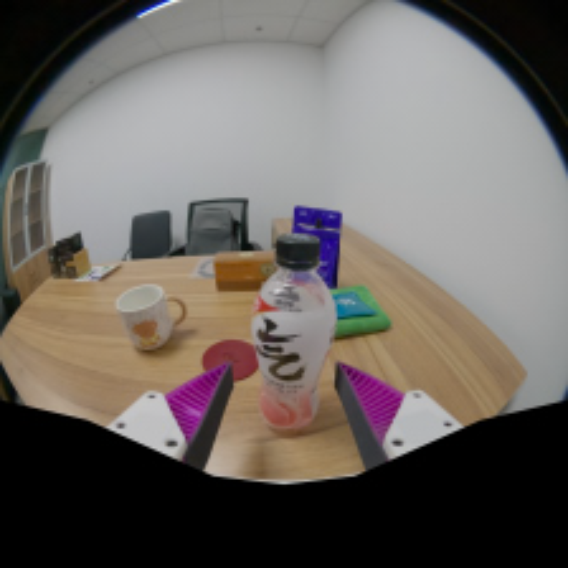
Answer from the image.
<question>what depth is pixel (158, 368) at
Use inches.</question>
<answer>11.2</answer>
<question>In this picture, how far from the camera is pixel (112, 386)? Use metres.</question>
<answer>0.229</answer>
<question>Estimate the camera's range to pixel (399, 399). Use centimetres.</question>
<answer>9.4</answer>
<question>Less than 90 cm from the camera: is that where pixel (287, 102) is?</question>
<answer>No</answer>
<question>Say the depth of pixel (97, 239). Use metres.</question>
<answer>1.551</answer>
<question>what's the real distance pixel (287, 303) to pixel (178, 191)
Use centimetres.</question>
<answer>183.0</answer>
